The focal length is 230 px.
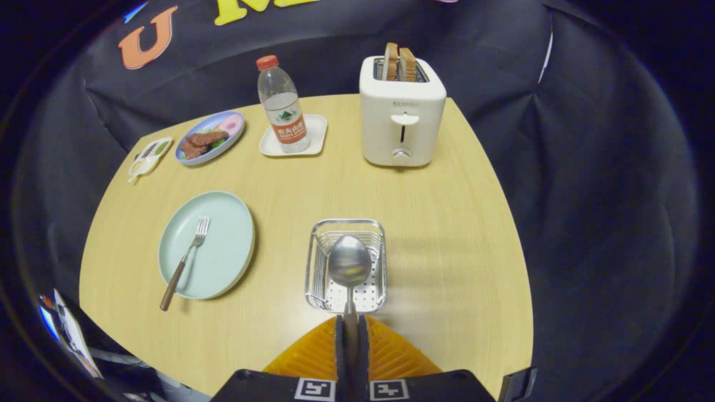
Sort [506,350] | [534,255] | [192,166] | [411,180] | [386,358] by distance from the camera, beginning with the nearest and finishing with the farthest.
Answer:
[386,358]
[506,350]
[411,180]
[192,166]
[534,255]

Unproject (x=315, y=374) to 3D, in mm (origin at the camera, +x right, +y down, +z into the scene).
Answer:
(-17, 79, 66)

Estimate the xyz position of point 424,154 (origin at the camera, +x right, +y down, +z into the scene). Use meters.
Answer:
(0.111, -0.090, 0.365)

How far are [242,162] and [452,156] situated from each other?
17.12 inches

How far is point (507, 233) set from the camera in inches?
12.46

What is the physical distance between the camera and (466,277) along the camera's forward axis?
11.14 inches

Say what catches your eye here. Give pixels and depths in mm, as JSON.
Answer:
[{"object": "wooden table", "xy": [449, 193], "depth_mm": 371}]

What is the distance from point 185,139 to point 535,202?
110.7cm

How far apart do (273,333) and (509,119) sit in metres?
0.944

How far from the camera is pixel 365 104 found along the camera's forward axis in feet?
0.975

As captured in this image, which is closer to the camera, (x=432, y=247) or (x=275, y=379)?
(x=275, y=379)

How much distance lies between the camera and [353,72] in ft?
1.996

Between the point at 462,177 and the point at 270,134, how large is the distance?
0.424 meters

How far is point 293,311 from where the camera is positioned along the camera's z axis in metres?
0.271

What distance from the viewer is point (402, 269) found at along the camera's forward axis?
299 mm

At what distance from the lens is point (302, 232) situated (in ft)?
1.134

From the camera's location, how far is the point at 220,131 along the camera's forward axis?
487mm
